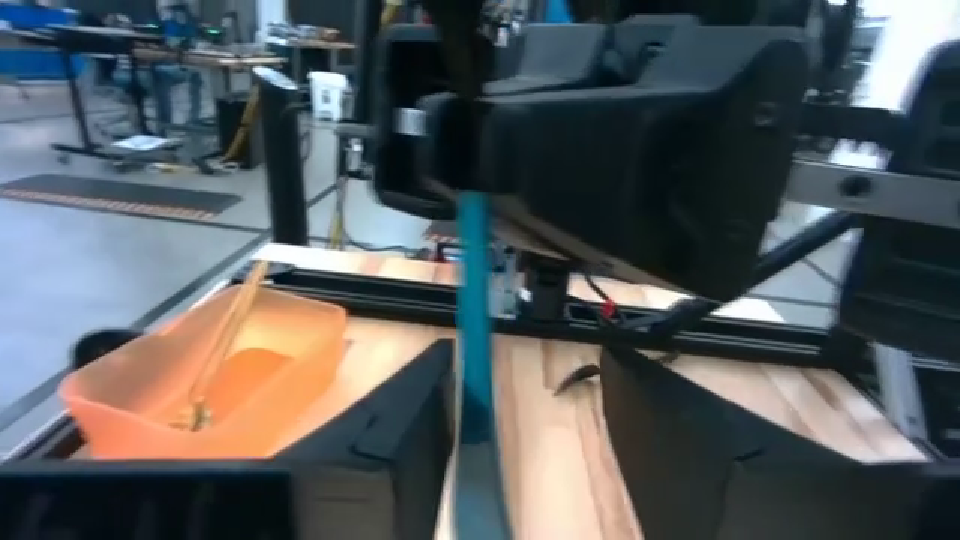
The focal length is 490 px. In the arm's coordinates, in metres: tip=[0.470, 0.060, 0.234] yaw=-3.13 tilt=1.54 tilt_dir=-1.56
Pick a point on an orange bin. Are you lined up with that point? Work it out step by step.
Orange bin: at (125, 395)
Spot straight below the gripper: (529, 359)
Gap right in the picture ≈ -0.269 m
Gap up in the picture ≈ 0.210 m, after correcting for the viewing angle (in raw pixels, the point is below the landing spot)
Picture right, in the arm's axes = (cos(yaw), sin(yaw)) = (cos(-3.13), sin(-3.13)) = (-1.000, -0.012)
Picture up, in the arm's axes = (-sin(yaw), cos(yaw)) = (0.012, -1.000)
Move = gap right × picture right + gap up × picture up = -0.269 × (-1.000, -0.012) + 0.210 × (0.012, -1.000) = (0.272, -0.207) m
New position = tip + move = (0.470, 0.060) + (0.272, -0.207) = (0.742, -0.147) m
Distance to move = √(0.272² + (-0.207)²) = 0.342 m
Lined up (within 0.02 m)? 0.342 ≥ 0.02, so no
